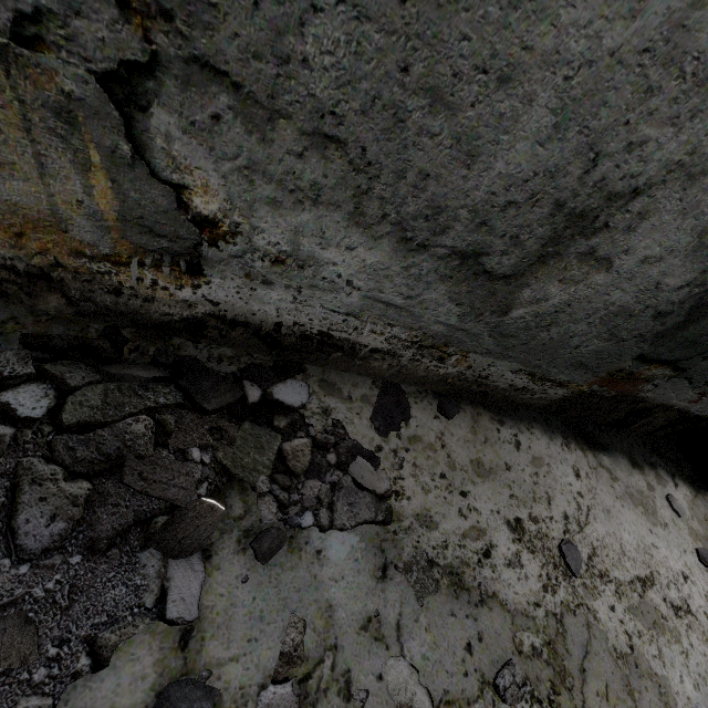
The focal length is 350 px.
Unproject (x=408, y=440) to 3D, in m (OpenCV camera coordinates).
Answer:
(0.33, 0.53, 2.16)

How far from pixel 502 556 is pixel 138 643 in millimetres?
1719

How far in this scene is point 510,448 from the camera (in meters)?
2.47

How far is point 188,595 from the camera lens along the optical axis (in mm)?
1304

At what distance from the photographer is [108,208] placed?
1358 mm

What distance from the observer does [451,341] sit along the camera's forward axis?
209 cm

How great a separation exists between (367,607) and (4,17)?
2.30m

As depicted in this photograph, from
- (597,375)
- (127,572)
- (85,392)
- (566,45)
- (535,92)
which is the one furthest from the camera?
(597,375)

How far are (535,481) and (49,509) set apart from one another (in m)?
2.57

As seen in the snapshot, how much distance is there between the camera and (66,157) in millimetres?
1212

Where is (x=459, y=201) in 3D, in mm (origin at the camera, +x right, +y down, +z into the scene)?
(421, -606, 1411)

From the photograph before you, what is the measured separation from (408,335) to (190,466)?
4.18 ft

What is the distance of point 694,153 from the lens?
1.31 metres

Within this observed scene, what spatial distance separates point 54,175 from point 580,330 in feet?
8.42

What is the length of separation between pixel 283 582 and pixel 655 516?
2.84m

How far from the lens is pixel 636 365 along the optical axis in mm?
2393

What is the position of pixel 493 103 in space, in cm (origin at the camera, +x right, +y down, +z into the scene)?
(46, -81, 115)

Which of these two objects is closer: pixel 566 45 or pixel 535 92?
pixel 566 45

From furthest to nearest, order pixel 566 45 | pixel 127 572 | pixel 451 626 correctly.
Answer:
pixel 451 626 > pixel 127 572 > pixel 566 45

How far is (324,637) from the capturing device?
4.62 ft

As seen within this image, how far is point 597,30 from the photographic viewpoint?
1022 mm

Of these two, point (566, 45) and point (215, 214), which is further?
point (215, 214)
